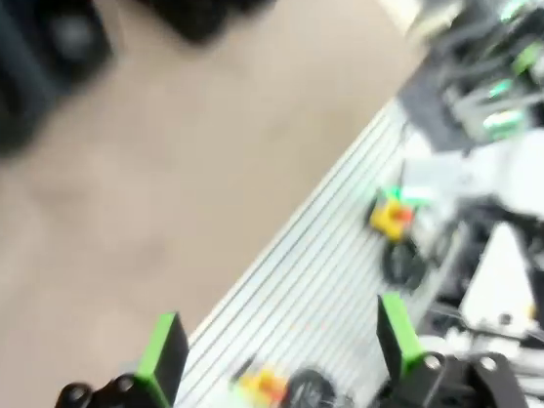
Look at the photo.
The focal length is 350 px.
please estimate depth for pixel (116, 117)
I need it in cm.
About 43.3 centimetres
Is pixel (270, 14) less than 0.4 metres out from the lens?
Nope
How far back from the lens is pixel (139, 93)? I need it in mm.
About 449 millimetres
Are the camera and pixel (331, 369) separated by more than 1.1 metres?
Nope
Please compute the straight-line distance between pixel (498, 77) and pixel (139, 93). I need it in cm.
About 269.2 centimetres
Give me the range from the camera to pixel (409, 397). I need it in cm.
About 8.0 centimetres
